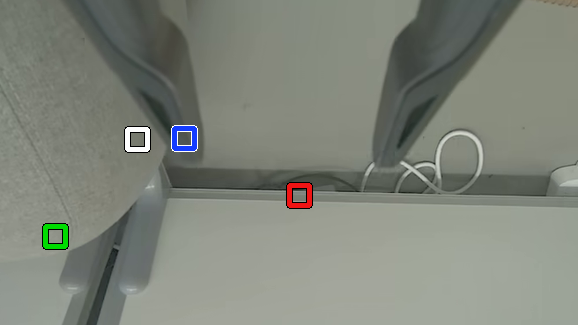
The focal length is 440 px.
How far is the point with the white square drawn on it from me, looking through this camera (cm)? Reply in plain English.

The camera is separated from the point with the white square drawn on it by 30 cm.

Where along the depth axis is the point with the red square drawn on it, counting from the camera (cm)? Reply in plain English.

The image puts the point with the red square drawn on it at a depth of 69 cm.

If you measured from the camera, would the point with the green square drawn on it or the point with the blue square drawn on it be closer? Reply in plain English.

In the depth comparison of the point with the green square drawn on it and the point with the blue square drawn on it, the closer one is the point with the blue square drawn on it.

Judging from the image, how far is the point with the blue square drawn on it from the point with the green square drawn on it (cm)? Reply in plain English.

The Euclidean distance from the point with the blue square drawn on it to the point with the green square drawn on it measures 25 cm.

